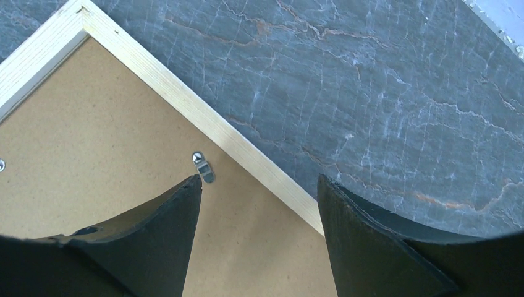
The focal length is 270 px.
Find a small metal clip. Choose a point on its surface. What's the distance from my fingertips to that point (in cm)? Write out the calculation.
Where the fingertips would meet: at (258, 180), depth ≈ 14.9 cm
Small metal clip: at (206, 173), depth ≈ 17.9 cm
Forward = object depth - fingertip depth = 17.9 - 14.9 = 3.0 cm
Right of the fingertips ≈ -3.5 cm
Down from the fingertips ≈ -0.1 cm
Straight-line distance = sqrt(forward^2 + right^2 + down^2) = sqrt(3.0^2 + (-3.5)^2 + (-0.1)^2) = 4.6 cm
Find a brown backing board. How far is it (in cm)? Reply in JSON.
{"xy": [99, 143], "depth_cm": 16.3}
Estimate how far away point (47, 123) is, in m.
0.16
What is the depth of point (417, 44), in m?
0.22
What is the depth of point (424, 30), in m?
0.23
